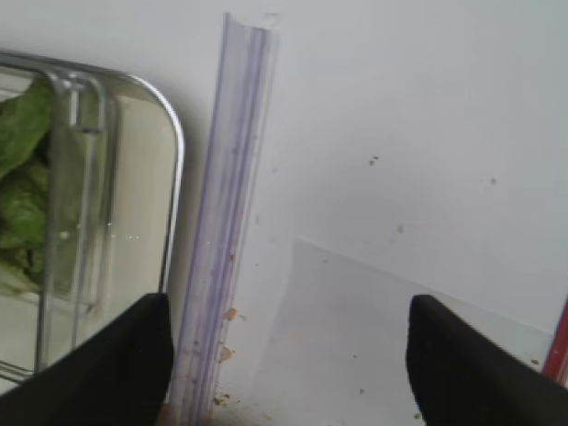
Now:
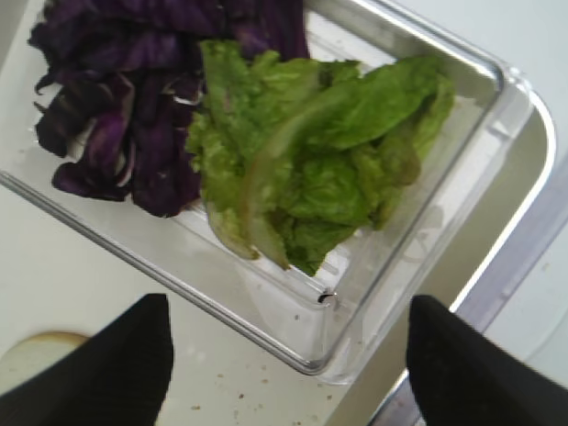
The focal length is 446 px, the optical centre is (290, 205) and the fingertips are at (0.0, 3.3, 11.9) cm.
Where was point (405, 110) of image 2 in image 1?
[41, 130]
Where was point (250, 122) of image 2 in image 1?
out of view
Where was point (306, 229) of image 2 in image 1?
[38, 254]
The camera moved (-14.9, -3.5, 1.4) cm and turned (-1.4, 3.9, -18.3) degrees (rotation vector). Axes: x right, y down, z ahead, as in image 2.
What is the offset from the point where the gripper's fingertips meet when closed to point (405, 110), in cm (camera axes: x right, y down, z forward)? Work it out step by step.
Match in image 1: (41, 130)
Lens distortion: small
With the camera's turn undone = (41, 130) rotated by (1.4, -3.9, 18.3) degrees = (39, 33)
Shift in x = 39 - 405 = -366 px
Pixels from centre = 39 - 290 = -251 px
Depth = (focal length * move right - pixels from centre * move ahead) / shift = (446 * (-14.9) - (-251) * 1.4) / (-366) = (-6645.4 - (-351.4)) / (-366) = -6294 / (-366) = 17.2 cm
Right of the camera = (x - centre x) * depth / focal length = (405 - 290) * 17.2 / 446 = 4.4 cm
Down from the camera = (y - centre y) * depth / focal length = (110 - 205) * 17.2 / 446 = -3.7 cm
From the fingertips = (right, down, depth) - fingertips = (4.4, -3.7, 17.2) - (0.0, 3.3, 11.9) = (4.4, -7.0, 5.3) cm
Between the fingers? no
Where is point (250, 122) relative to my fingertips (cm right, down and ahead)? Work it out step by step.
Match in image 1: out of view, so can't triangulate
Estimated depth ≈ 18.3 cm
Right of the camera = (x - centre x) * depth / focal length = (250 - 290) * 18.3 / 446 = -1.6 cm
Down from the camera = (y - centre y) * depth / focal length = (122 - 205) * 18.3 / 446 = -3.4 cm
From the fingertips = (right, down, depth) - fingertips = (-1.6, -3.4, 18.3) - (0.0, 3.3, 11.9) = (-1.6, -6.7, 6.4) cm
Between the fingers? no
